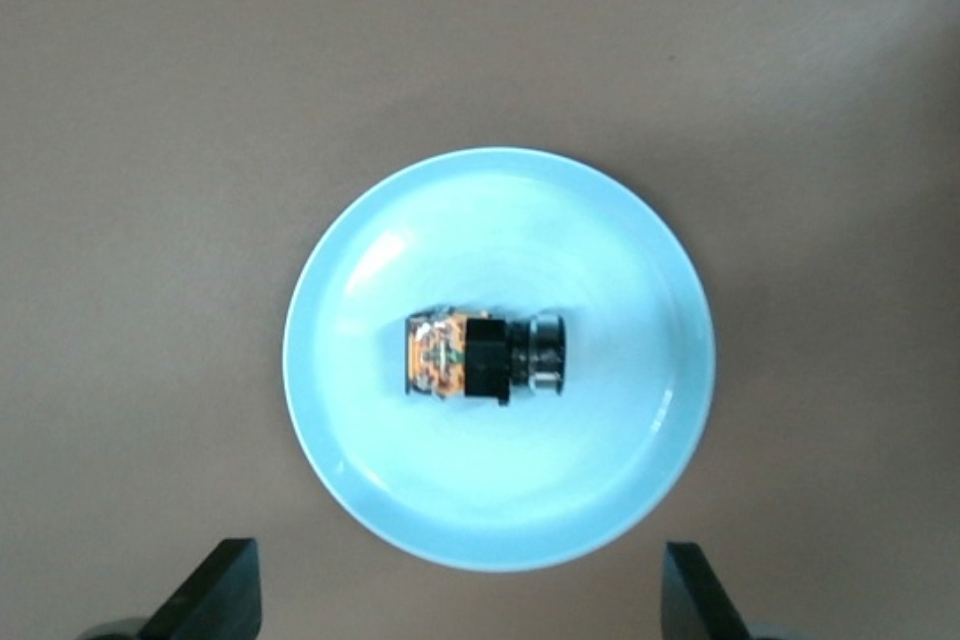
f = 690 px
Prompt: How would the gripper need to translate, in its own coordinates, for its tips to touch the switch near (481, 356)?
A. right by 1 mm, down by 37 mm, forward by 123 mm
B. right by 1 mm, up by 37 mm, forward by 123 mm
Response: B

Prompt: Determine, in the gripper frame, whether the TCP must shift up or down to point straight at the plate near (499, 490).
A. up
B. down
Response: B

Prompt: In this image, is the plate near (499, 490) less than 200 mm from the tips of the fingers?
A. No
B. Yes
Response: B

